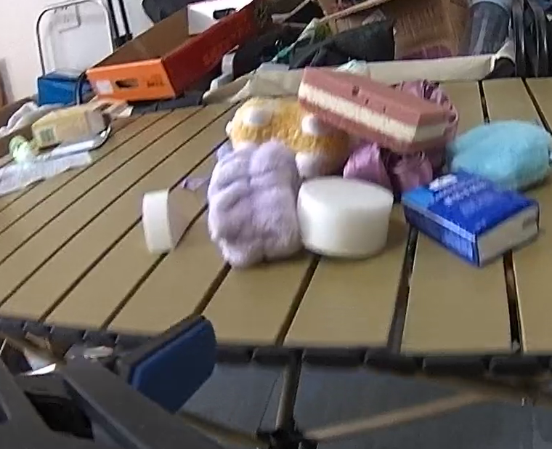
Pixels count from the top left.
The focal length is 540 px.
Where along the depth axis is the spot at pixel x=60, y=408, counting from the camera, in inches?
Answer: 3.4 inches
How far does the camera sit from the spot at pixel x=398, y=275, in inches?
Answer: 12.2 inches
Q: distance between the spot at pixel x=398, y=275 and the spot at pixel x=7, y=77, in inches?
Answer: 67.4 inches
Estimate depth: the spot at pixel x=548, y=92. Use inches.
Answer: 22.8 inches
